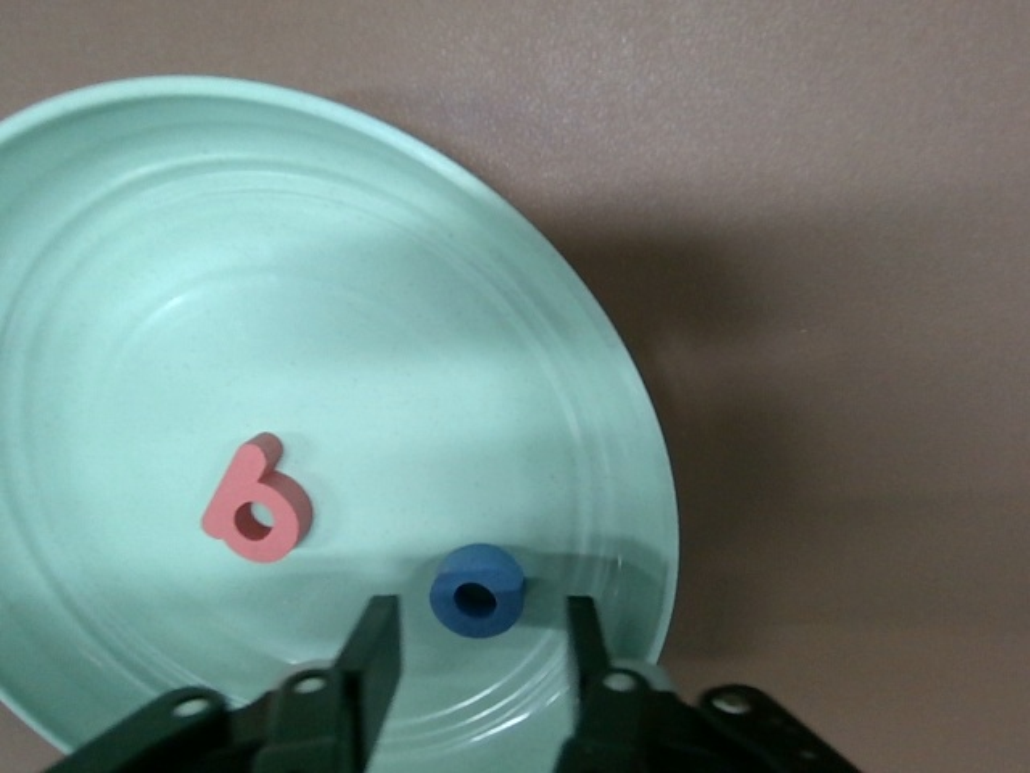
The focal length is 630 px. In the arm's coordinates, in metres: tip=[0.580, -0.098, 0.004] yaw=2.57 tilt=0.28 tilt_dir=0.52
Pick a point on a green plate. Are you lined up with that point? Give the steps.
Green plate: at (145, 256)
Where the gripper would land: (480, 629)
Error right in the image ~ -0.076 m
Error up in the image ~ 0.096 m
Image right, in the arm's axes = (cos(yaw), sin(yaw)) = (cos(2.57), sin(2.57)) = (-0.841, 0.541)
Image up, in the arm's axes = (-sin(yaw), cos(yaw)) = (-0.541, -0.841)
Move = error right * image right + error up * image up = -0.076 * (-0.841, 0.541) + 0.096 * (-0.541, -0.841) = (0.012, -0.122) m
New position = tip + move = (0.580, -0.098) + (0.012, -0.122) = (0.592, -0.220) m
Distance to move = sqrt(0.012**2 + (-0.122)**2) = 0.123 m
Lined up (within 0.02 m)? 0.123 >= 0.02, so no
